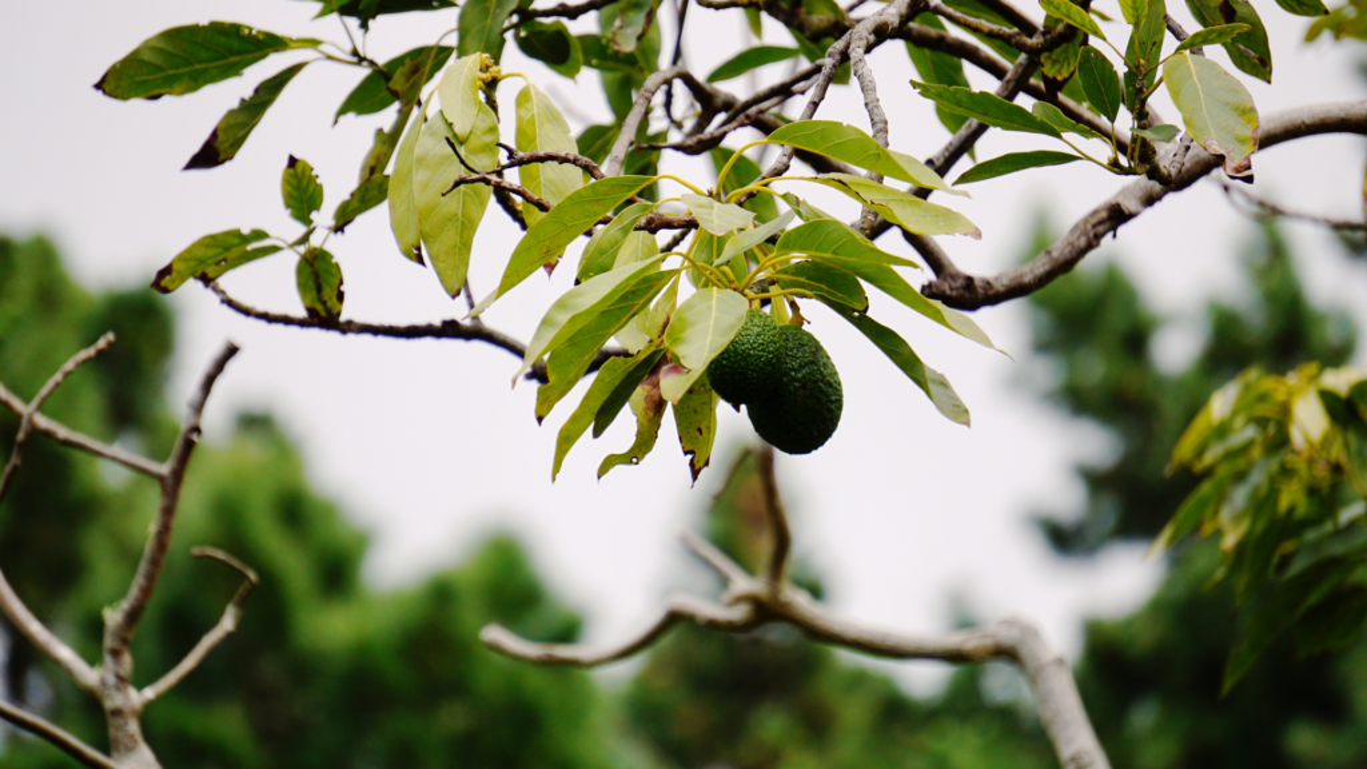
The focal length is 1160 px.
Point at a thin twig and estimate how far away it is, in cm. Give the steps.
Position in the image: (212, 634)
Endpoints: (146, 704), (242, 562)
Span in the image = sqrt((242 - 146)^2 + (704 - 562)^2) = 171 px
Actual span ≈ 14.7 cm
Depth = focal length * actual span / span in the image = 1160 * 14.7 / 171 = 99.7 cm
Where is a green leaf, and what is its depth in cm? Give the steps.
Position in the image: (875, 273)
Endpoints: (793, 228), (992, 346)
Span in the image = sqrt((992 - 793)^2 + (346 - 228)^2) = 231 px
Actual span ≈ 13.3 cm
Depth = focal length * actual span / span in the image = 1160 * 13.3 / 231 = 66.8 cm
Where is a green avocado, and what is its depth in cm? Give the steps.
Position in the image: (800, 397)
Endpoints: (789, 453), (810, 334)
Span in the image = sqrt((810 - 789)^2 + (453 - 334)^2) = 121 px
Actual span ≈ 7.9 cm
Depth = focal length * actual span / span in the image = 1160 * 7.9 / 121 = 75.7 cm
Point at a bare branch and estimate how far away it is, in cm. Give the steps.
Position in the image: (406, 330)
Endpoints: (206, 285), (620, 354)
Span in the image = sqrt((620 - 206)^2 + (354 - 285)^2) = 420 px
Actual span ≈ 34.6 cm
Depth = focal length * actual span / span in the image = 1160 * 34.6 / 420 = 95.6 cm
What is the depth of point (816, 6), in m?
1.054
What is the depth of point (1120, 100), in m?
0.819
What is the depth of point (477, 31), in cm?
92.6
